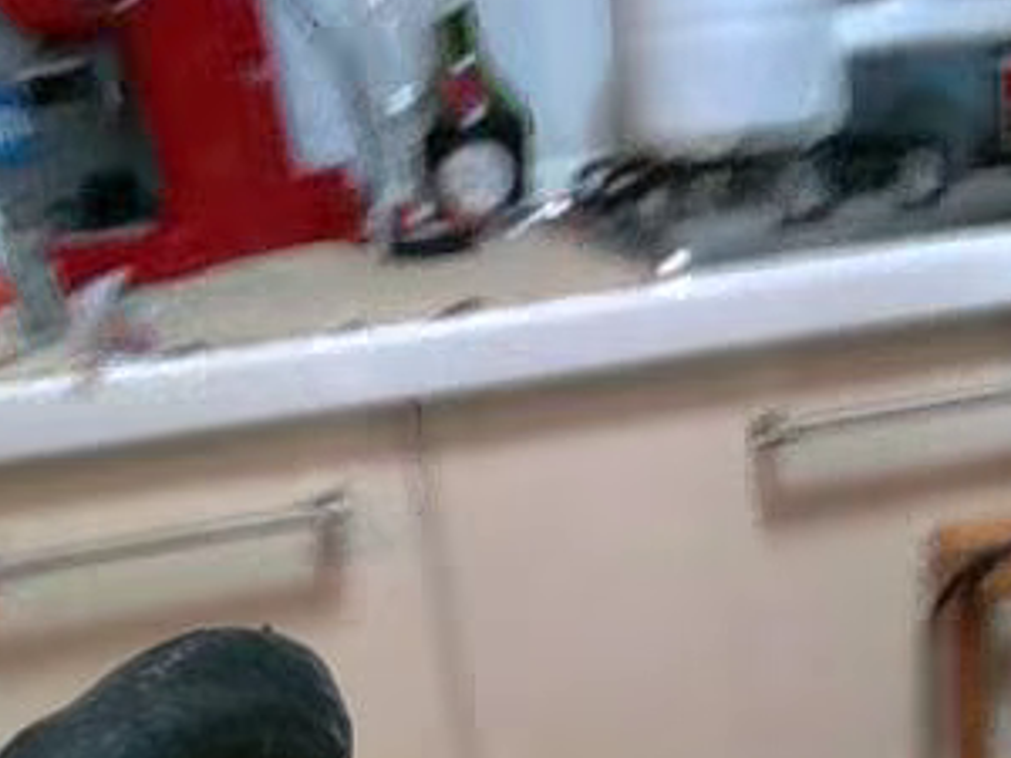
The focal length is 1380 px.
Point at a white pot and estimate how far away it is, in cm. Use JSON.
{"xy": [719, 8], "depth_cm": 94.6}
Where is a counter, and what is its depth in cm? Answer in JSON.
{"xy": [402, 345], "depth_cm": 69.1}
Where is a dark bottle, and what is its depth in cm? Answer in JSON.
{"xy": [449, 99], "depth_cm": 103.0}
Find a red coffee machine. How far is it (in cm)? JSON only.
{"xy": [112, 42], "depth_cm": 89.0}
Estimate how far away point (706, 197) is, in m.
0.897
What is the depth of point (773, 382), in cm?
74.8
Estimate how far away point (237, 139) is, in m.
0.925
